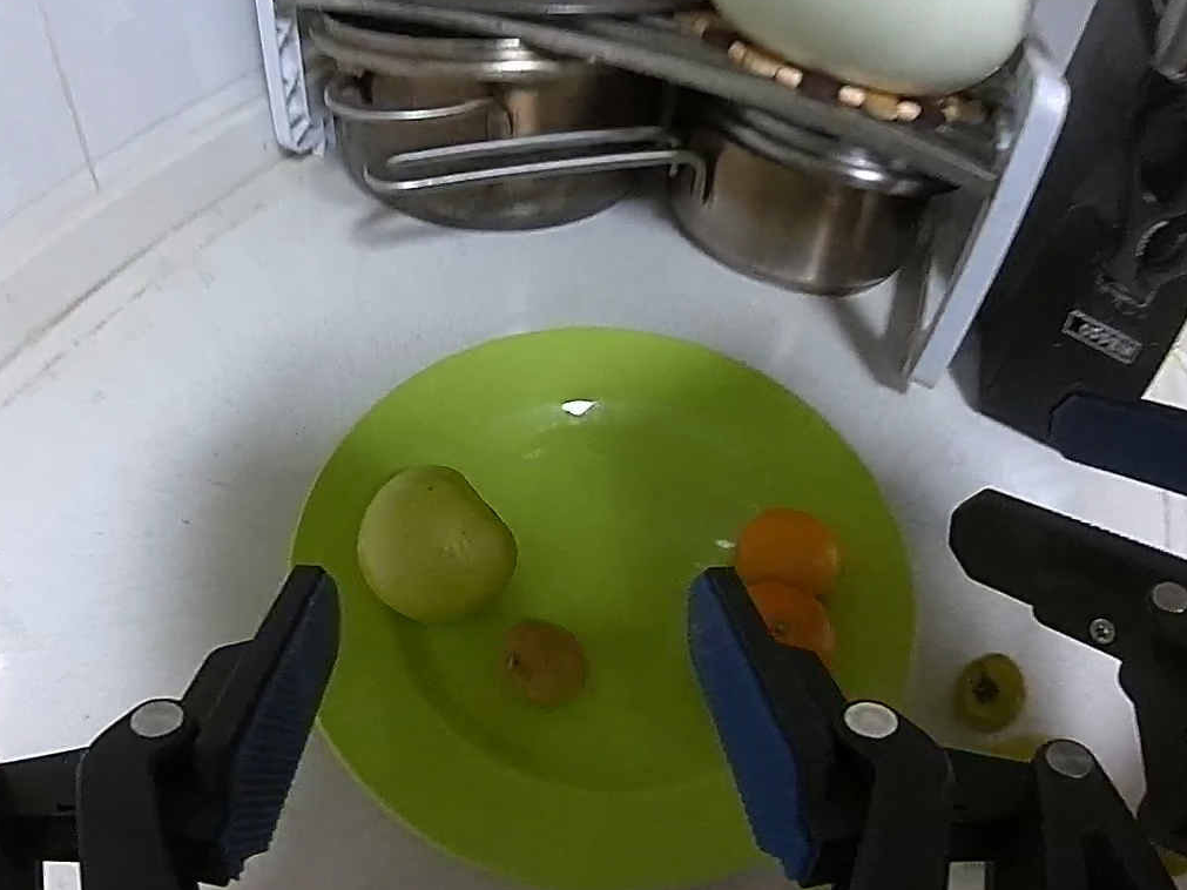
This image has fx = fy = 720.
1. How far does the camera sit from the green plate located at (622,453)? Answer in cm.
28.4
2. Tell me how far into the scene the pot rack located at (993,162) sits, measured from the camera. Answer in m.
0.226
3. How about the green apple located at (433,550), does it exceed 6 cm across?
nope
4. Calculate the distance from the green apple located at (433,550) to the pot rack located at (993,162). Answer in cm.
25.2
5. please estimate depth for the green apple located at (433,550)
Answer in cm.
21.0
